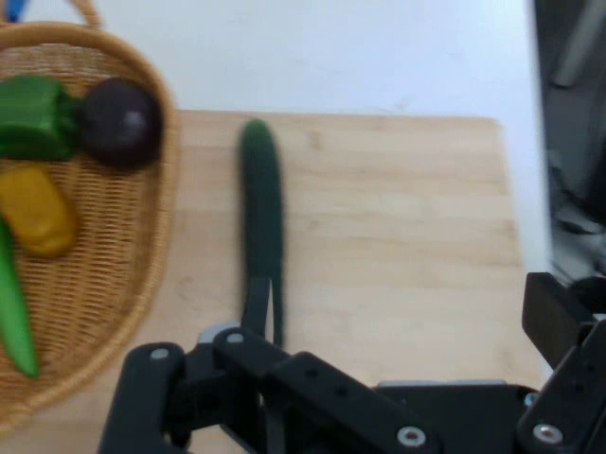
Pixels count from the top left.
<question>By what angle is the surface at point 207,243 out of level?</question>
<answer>About 1°.</answer>
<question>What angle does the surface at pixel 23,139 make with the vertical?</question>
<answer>About 3°.</answer>
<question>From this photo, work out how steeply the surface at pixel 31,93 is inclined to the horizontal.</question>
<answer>About 4°.</answer>
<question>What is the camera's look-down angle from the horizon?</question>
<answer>About 64°.</answer>
